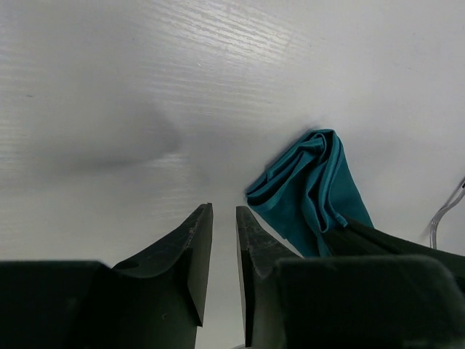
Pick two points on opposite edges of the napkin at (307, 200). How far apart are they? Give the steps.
True span: about 8.1 cm
Edges: (270, 225), (350, 172)
Apparent span = sqrt((350 - 270)^2 + (225 - 172)^2) = 96 px
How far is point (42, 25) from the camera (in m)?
0.122
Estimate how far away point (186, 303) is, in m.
0.073
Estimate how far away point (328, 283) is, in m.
0.032
